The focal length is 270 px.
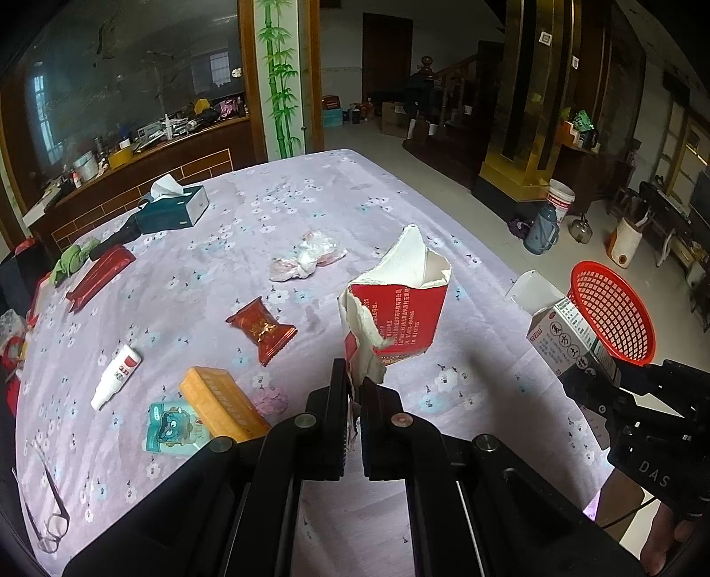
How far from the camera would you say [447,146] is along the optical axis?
2.555m

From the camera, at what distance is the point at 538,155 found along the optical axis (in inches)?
57.71

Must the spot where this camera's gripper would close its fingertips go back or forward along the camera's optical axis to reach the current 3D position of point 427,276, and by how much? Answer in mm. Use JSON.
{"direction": "back", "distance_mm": 22}

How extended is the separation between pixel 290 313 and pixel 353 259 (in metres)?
0.119

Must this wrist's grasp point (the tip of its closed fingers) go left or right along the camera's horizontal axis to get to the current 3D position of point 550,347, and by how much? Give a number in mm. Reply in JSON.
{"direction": "right", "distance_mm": 131}

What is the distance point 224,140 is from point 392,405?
112.8 cm

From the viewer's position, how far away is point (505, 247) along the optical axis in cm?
164.7

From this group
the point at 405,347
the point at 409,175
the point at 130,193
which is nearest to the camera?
the point at 405,347

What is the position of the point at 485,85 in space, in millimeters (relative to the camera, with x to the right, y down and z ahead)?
(1589, -2524, 2264)

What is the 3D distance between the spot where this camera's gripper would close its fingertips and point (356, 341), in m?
0.032

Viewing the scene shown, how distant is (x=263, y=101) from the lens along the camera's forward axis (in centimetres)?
92.1

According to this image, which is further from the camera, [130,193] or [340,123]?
[340,123]

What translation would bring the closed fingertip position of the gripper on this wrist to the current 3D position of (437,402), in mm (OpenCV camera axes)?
(80, 67, 107)

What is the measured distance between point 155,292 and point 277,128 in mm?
1040

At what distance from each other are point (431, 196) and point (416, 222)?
6.136 ft

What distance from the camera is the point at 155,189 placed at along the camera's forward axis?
0.432 meters

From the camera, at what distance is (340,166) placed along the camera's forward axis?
24.35 inches

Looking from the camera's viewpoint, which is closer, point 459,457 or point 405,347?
point 459,457

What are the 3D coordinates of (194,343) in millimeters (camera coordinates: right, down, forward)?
(-190, 58, 282)

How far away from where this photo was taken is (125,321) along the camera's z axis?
29.9 cm

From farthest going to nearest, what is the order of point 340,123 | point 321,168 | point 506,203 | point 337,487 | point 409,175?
point 340,123 > point 409,175 > point 506,203 > point 321,168 > point 337,487

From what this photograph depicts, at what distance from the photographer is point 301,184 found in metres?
0.553

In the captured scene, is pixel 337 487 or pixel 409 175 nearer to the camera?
pixel 337 487

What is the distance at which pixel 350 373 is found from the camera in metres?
0.105

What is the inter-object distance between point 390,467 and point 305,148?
4.504 feet

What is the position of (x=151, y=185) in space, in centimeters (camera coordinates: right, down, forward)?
(-79.3, -43.0, 78.5)

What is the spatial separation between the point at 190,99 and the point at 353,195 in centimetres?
92.5
